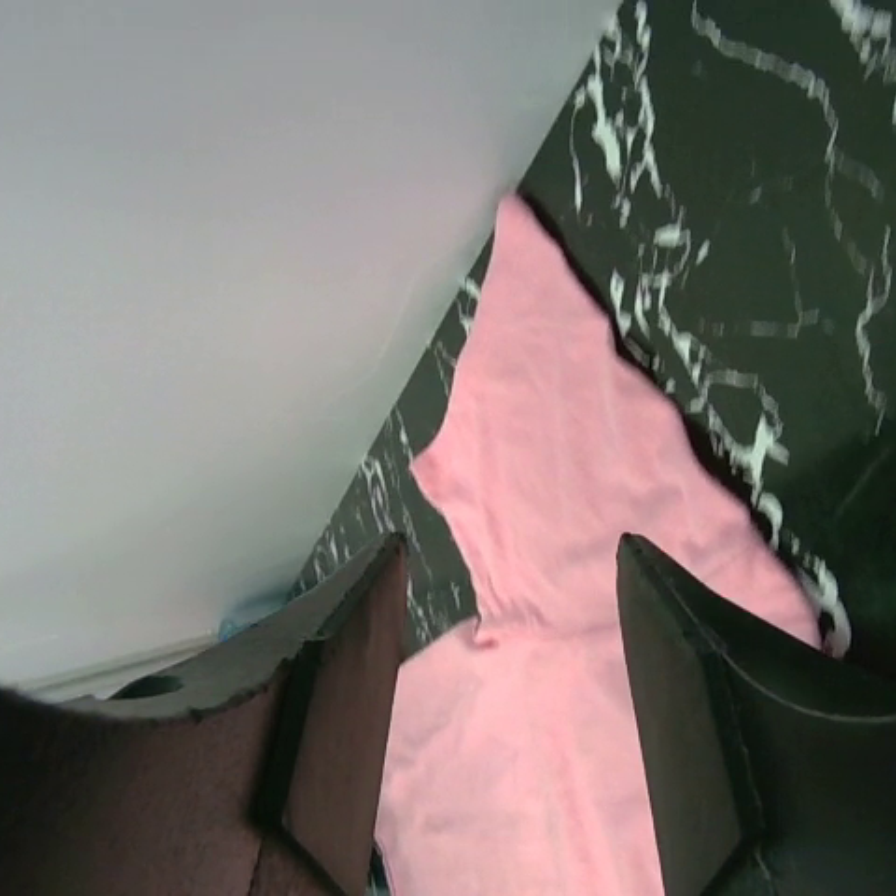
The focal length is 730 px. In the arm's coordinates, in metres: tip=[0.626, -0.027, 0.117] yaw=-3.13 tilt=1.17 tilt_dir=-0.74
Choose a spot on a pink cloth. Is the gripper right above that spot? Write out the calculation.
Pink cloth: at (514, 779)
Going straight down, the gripper lands at: (836, 488)
Offset right in the picture ≈ -0.192 m
Offset up in the picture ≈ -0.205 m
Picture right, in the arm's axes = (cos(yaw), sin(yaw)) = (cos(-3.13), sin(-3.13)) = (-1.000, -0.012)
Picture up, in the arm's axes = (-sin(yaw), cos(yaw)) = (0.012, -1.000)
Move = offset right × picture right + offset up × picture up = -0.192 × (-1.000, -0.012) + (-0.205) × (0.012, -1.000) = (0.190, 0.207) m
Target = tip + move = (0.626, -0.027) + (0.190, 0.207) = (0.816, 0.180) m
Distance to move = √(0.190² + 0.207²) = 0.281 m
Lined up (within 0.02 m)? 0.281 ≥ 0.02, so no
